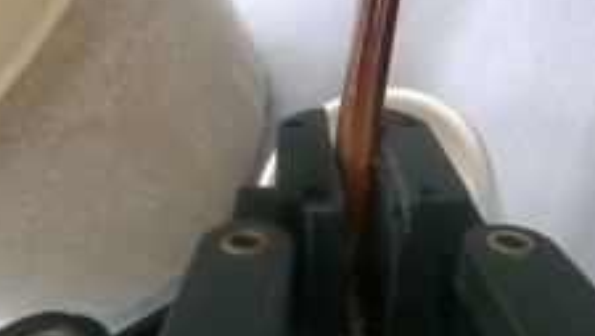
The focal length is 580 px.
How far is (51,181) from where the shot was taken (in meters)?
0.160

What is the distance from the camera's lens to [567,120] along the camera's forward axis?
0.675 ft

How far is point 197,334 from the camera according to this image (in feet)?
0.204

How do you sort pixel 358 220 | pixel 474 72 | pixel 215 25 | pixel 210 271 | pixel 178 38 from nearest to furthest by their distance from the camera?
pixel 210 271
pixel 358 220
pixel 178 38
pixel 215 25
pixel 474 72

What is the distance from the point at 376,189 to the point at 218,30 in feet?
0.416

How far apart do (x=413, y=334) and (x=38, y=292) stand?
145 millimetres

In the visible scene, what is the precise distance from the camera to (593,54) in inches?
8.40

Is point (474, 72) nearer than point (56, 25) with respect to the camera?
No

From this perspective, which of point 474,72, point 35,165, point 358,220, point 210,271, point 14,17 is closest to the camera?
point 210,271

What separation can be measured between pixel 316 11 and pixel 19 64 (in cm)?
18.0

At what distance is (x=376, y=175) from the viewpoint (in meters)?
0.101

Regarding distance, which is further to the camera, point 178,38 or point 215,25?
point 215,25

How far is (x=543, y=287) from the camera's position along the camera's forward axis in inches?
2.78

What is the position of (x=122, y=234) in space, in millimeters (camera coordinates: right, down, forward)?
(-57, 22, 189)

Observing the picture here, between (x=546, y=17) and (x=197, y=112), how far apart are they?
0.142 metres

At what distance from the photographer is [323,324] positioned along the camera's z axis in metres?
0.087

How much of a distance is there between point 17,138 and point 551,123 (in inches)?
6.86

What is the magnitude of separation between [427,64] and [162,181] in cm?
12.1

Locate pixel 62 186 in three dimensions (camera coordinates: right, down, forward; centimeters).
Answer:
(-6.7, 0.5, 16.3)

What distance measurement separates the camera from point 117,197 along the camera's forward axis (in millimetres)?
179

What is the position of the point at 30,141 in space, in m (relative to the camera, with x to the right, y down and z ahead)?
(-0.069, -0.007, 0.150)

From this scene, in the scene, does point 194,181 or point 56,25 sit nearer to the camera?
point 56,25

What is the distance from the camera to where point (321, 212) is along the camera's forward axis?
85 millimetres
